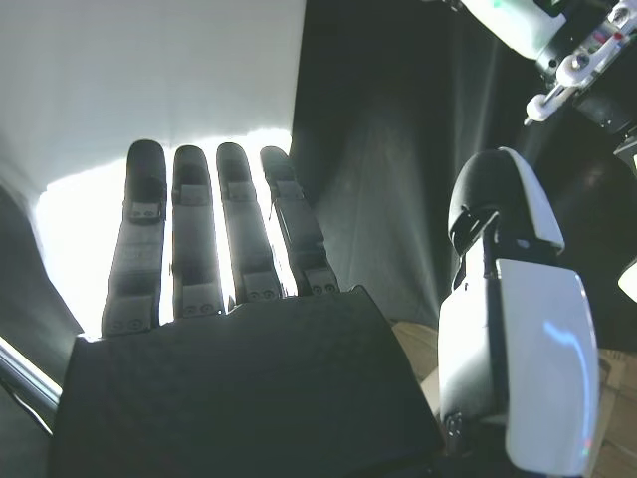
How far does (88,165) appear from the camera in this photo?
550 millimetres

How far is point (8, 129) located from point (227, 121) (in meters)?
0.381

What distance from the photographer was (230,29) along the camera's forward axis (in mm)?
612

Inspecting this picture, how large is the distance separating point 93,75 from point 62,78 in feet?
0.147

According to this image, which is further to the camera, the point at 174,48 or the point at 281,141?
the point at 281,141

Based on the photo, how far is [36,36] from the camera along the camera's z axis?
1.398ft

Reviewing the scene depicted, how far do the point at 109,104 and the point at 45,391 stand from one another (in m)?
0.462

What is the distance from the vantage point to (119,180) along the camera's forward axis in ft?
1.970

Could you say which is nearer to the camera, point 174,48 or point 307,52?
point 174,48

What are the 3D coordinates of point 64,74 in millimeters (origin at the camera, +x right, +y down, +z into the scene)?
(-401, -286, 467)

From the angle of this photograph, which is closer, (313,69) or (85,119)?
(85,119)

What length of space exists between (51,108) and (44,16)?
0.127m

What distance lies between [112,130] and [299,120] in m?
0.461

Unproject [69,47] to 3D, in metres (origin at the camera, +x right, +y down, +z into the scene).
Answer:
(-0.386, -0.322, 0.457)

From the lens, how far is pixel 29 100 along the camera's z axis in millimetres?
453

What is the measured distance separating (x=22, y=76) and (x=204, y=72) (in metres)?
0.295

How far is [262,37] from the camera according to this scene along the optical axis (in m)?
0.668

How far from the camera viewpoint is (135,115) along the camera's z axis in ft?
1.855

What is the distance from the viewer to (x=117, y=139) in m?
0.564

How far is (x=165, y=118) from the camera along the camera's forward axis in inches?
23.79

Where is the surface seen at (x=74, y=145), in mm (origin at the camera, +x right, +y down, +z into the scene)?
(-422, -190, 522)
